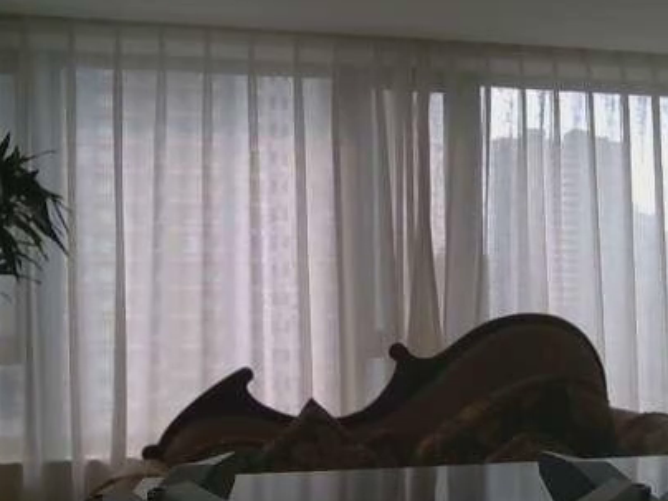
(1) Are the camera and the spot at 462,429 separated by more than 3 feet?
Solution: Yes
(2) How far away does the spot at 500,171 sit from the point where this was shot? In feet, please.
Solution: Maybe 10.2 feet.
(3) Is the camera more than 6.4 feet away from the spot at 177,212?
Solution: Yes
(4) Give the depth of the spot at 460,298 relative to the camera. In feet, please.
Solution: 9.9 feet from the camera.
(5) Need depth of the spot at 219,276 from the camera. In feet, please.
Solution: Approximately 9.4 feet.
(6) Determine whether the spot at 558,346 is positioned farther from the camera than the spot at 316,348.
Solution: No
